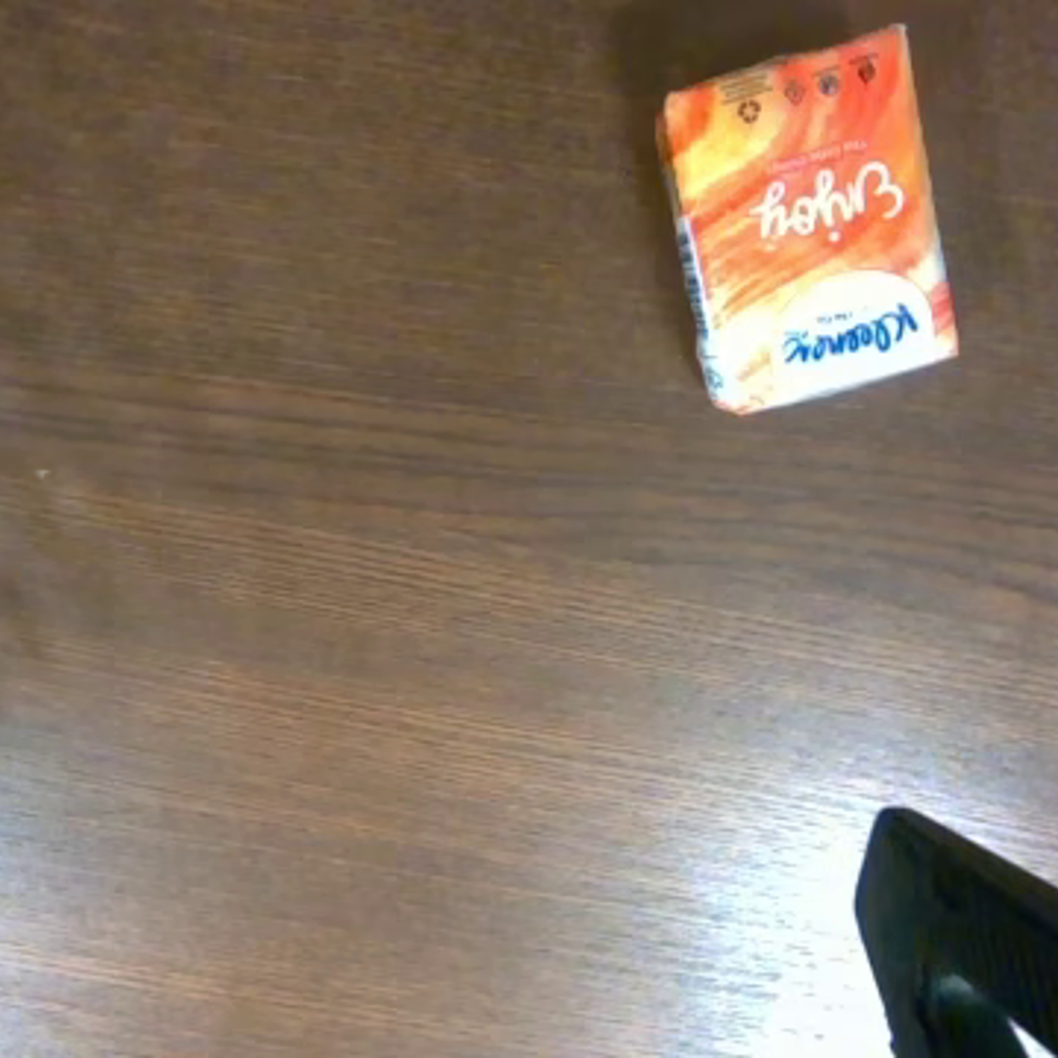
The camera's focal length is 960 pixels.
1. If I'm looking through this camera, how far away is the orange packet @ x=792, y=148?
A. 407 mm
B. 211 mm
B
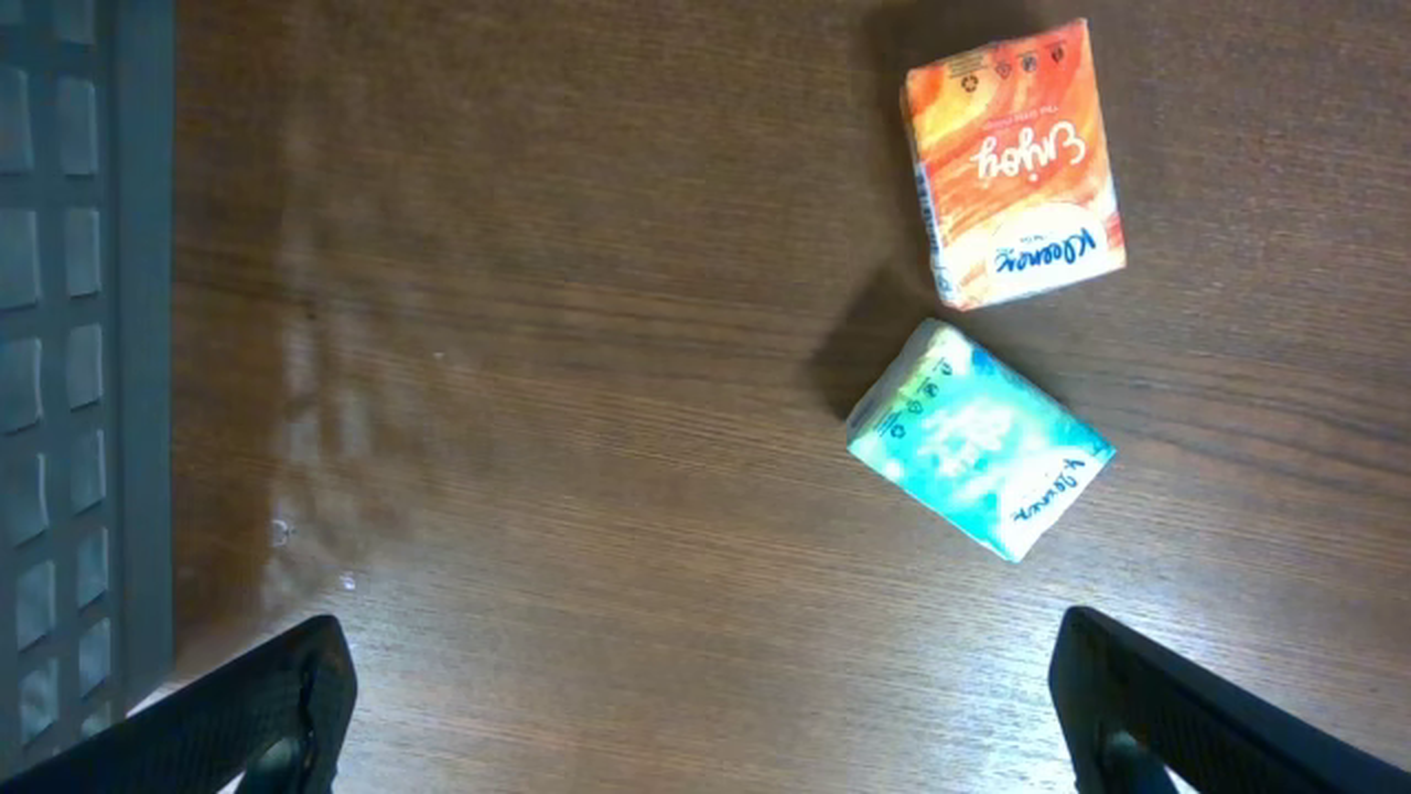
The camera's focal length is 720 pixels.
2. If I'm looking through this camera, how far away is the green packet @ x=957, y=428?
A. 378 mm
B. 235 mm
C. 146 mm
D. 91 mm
B
